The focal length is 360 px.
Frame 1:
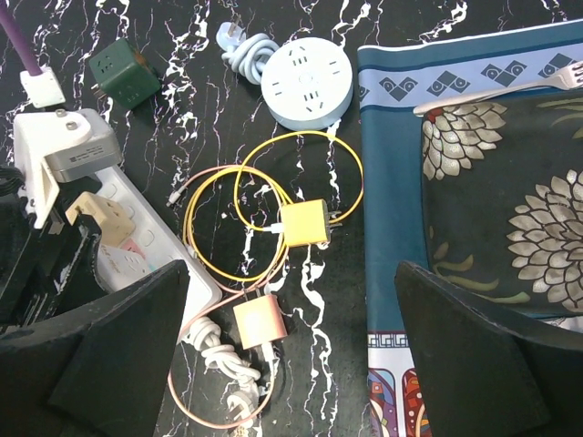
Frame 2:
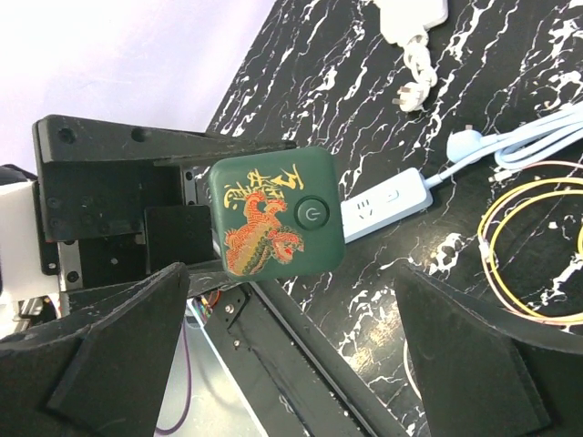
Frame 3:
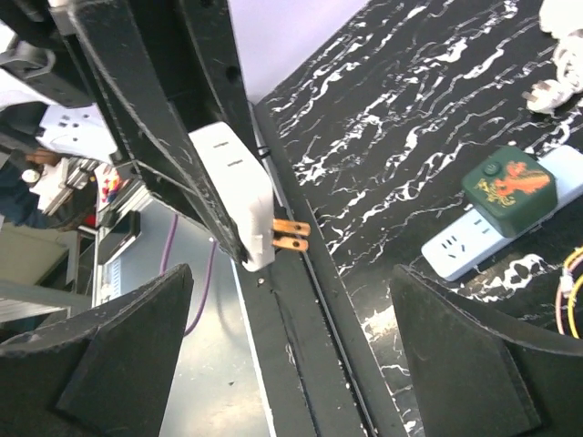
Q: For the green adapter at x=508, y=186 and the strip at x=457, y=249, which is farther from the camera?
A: the strip
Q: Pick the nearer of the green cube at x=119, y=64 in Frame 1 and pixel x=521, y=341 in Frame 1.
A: pixel x=521, y=341 in Frame 1
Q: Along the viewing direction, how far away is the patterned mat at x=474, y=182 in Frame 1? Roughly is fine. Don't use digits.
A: thirty-three centimetres
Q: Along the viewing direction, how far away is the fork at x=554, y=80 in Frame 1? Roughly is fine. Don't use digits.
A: thirty-five centimetres
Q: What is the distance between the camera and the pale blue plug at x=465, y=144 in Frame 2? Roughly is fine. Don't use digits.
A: thirty-seven centimetres
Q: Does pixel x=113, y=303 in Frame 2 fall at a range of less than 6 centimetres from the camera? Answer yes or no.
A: no
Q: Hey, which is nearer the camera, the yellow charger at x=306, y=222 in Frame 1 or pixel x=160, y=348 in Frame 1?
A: pixel x=160, y=348 in Frame 1
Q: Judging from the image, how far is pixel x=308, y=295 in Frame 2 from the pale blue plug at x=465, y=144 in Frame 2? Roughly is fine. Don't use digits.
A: twenty-seven centimetres
